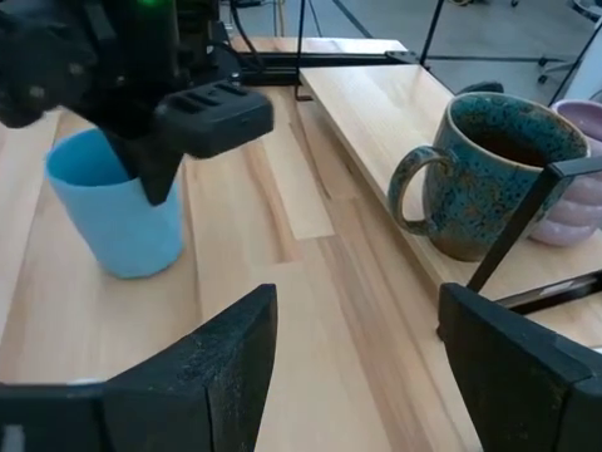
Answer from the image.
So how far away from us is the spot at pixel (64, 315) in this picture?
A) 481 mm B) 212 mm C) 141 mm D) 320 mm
D)
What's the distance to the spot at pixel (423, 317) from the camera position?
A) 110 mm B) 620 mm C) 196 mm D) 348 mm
D)
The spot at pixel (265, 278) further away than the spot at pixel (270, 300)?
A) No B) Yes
B)
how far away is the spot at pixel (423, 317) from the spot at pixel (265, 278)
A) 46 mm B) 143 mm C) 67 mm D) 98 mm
B)
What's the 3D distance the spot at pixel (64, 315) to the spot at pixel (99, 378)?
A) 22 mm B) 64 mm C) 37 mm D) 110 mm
B)
